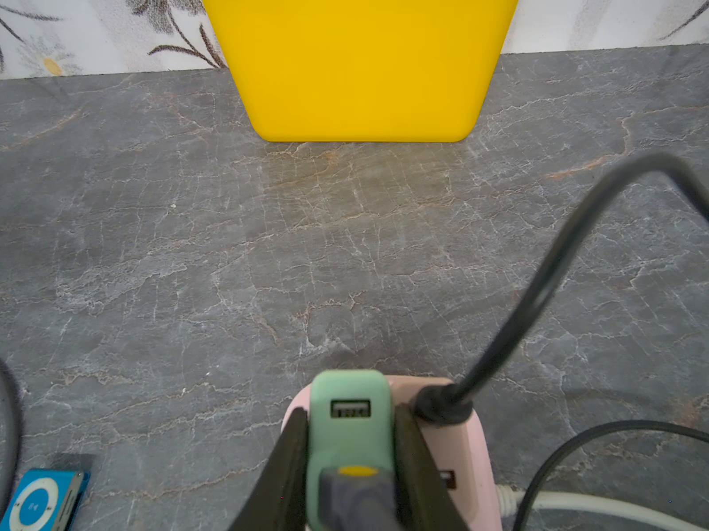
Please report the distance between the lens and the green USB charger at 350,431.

8.2 centimeters

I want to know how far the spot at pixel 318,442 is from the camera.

8.1 centimeters

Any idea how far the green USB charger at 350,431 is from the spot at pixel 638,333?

20.3 centimeters

